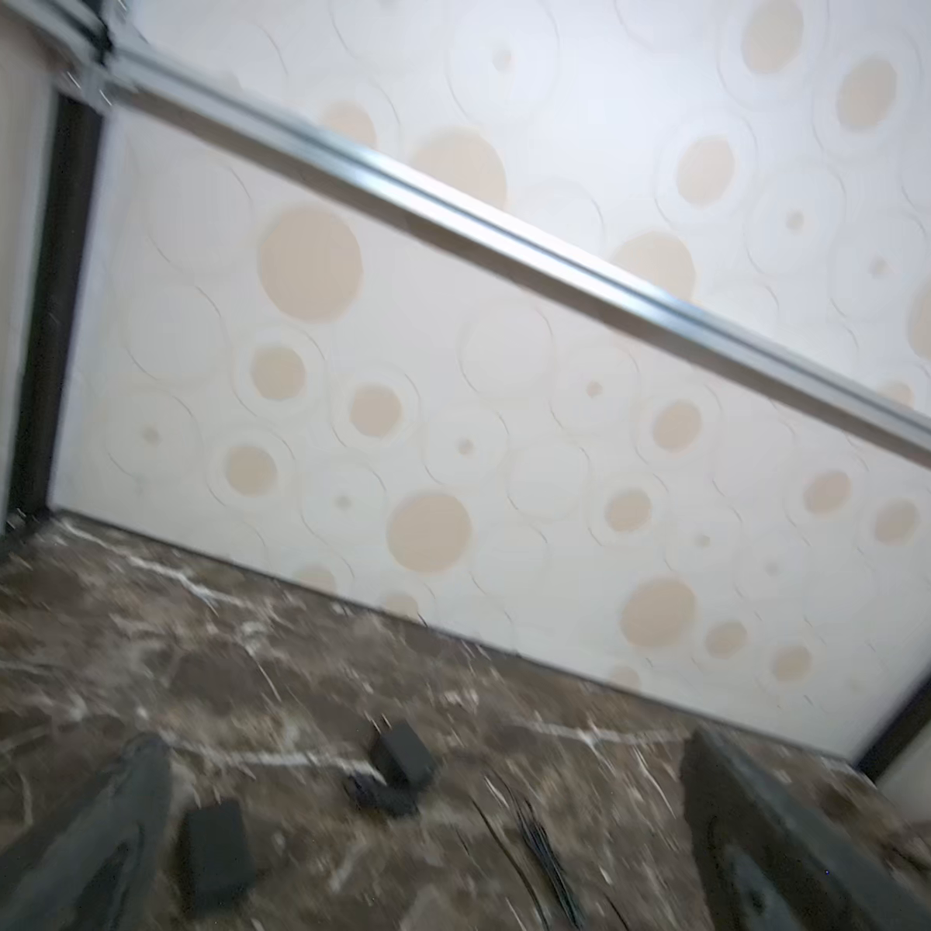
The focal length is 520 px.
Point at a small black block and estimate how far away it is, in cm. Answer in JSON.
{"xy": [213, 842], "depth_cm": 31.9}
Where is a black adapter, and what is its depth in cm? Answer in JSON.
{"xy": [403, 753], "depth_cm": 42.8}
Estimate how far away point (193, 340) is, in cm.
54.8
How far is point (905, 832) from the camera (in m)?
0.658
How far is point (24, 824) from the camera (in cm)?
31.0
